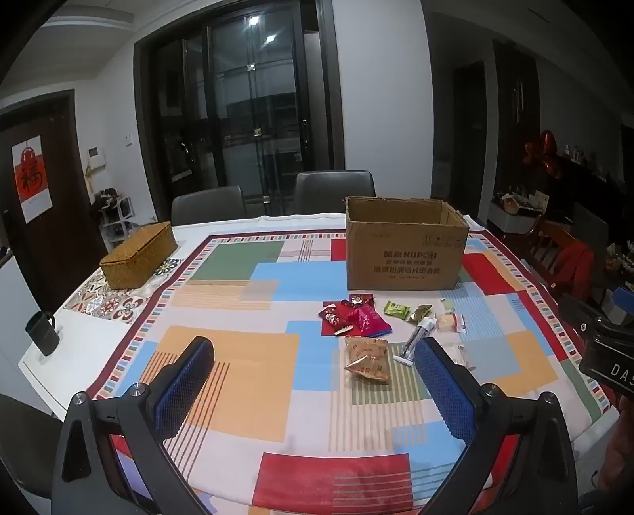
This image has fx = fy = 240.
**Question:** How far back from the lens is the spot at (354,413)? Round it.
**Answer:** 1 ft

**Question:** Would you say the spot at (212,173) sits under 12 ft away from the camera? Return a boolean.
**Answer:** true

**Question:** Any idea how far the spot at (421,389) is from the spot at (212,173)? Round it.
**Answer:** 6 ft

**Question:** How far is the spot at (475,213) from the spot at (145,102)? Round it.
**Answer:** 12 ft

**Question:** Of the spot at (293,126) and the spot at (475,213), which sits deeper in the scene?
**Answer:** the spot at (475,213)

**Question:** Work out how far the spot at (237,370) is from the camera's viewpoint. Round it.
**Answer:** 1 ft

